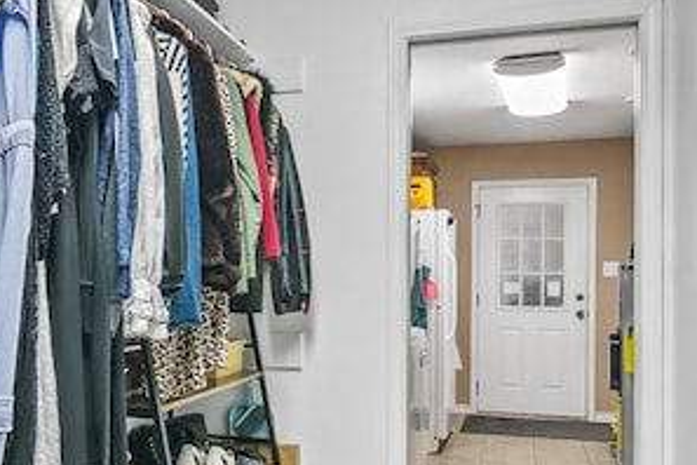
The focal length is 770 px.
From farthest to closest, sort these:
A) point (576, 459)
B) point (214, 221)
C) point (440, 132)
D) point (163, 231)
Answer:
point (440, 132), point (576, 459), point (214, 221), point (163, 231)

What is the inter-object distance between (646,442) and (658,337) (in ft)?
1.10

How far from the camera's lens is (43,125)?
4.15 feet

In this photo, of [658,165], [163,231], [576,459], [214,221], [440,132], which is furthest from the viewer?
[440,132]

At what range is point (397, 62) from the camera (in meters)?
2.75

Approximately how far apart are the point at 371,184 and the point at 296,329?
58cm

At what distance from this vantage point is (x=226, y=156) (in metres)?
2.00

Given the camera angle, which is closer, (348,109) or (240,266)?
(240,266)

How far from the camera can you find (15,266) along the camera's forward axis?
1.15 m

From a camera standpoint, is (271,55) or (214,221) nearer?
(214,221)

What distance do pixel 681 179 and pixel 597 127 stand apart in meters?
4.05

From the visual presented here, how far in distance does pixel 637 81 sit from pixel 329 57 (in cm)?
101

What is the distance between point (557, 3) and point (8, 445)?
219 cm

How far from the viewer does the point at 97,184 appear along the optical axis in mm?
1451

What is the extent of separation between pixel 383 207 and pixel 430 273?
1.95 meters

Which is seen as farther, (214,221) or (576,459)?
(576,459)

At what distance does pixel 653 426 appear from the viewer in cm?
248

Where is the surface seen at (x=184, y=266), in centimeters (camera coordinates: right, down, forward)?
(-38, 8, 172)

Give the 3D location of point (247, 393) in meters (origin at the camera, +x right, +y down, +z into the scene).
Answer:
(-0.39, 0.62, 2.88)

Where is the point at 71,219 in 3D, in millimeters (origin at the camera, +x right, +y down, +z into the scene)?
(-494, -23, 1333)

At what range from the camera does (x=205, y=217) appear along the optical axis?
1974 mm

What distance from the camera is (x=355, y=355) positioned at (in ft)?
8.89

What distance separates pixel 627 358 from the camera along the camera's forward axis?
274 centimetres
